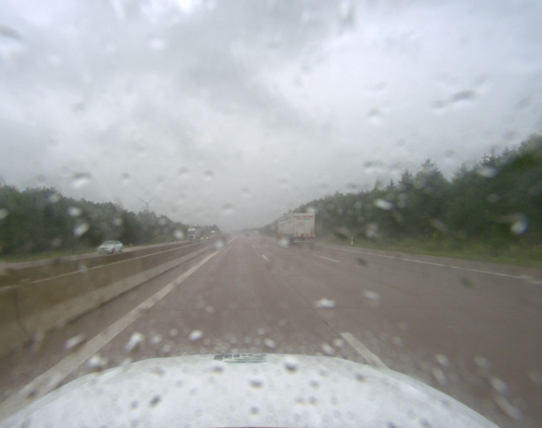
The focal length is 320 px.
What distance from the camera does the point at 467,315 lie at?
604 centimetres

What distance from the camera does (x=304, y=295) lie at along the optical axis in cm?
773

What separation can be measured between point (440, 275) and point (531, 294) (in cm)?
355

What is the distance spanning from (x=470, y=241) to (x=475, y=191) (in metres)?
15.7

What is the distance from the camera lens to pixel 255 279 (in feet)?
33.9

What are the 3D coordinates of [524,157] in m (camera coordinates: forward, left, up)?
(28.62, -19.96, 4.37)

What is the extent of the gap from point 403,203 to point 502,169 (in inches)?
505

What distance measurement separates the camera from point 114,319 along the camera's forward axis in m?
5.40

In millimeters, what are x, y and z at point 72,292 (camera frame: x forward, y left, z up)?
(5572, 3718, -1450)

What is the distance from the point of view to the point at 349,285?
9171mm

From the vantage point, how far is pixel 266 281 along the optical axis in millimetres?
9983

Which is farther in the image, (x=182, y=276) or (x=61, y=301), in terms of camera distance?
(x=182, y=276)

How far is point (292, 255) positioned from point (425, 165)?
97.0 feet

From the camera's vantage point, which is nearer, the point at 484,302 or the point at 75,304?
the point at 75,304

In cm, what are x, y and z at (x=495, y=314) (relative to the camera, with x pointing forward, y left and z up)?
(629, -402, -183)

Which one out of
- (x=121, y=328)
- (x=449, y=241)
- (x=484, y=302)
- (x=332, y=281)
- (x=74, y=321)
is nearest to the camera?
(x=121, y=328)

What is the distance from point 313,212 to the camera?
125ft

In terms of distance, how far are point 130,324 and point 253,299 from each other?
2981 mm

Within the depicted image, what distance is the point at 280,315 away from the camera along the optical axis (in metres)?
5.81

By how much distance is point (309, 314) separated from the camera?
5924mm

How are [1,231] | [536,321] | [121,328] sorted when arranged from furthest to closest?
[1,231] > [536,321] > [121,328]

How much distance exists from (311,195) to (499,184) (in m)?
20.3
